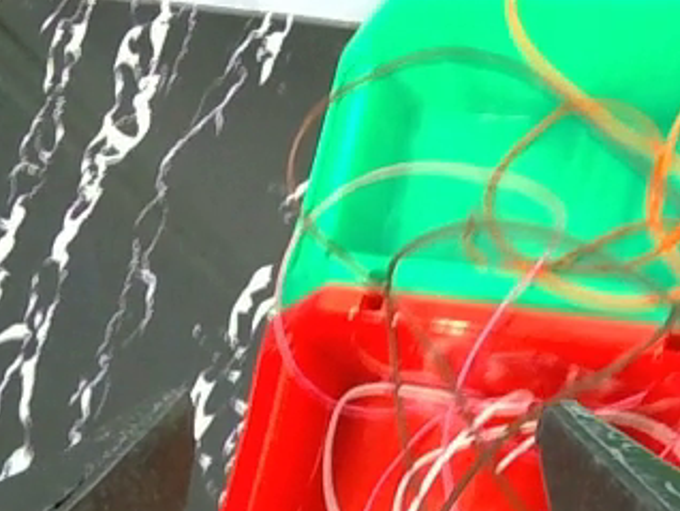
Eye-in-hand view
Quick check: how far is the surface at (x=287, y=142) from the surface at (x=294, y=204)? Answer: about 33 mm
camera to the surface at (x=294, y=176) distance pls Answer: about 377 mm
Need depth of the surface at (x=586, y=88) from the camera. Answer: about 320 mm
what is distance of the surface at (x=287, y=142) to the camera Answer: about 386 mm
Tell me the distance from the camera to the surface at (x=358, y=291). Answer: about 257 mm
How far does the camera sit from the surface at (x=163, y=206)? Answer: about 392 mm
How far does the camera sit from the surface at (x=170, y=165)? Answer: about 400 mm
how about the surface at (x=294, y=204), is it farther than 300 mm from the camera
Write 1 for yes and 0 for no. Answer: 1
